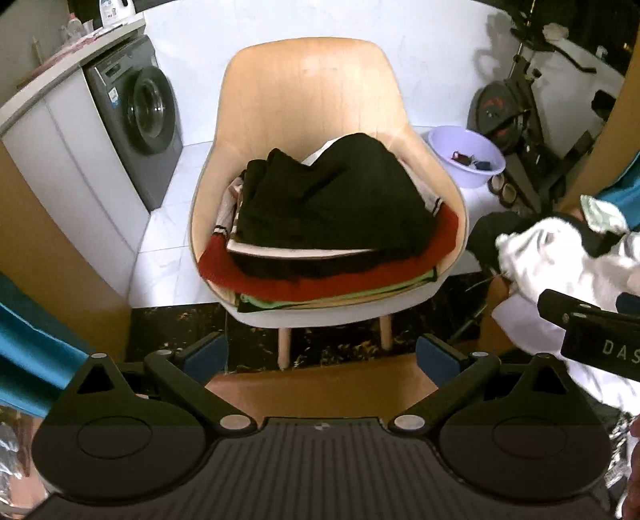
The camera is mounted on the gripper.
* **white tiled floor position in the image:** (176, 192)
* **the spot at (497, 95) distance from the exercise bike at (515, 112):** 0.263 m.
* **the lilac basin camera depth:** 1.548 m.
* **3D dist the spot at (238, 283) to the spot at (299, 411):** 0.521 m.
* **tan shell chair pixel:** (312, 92)
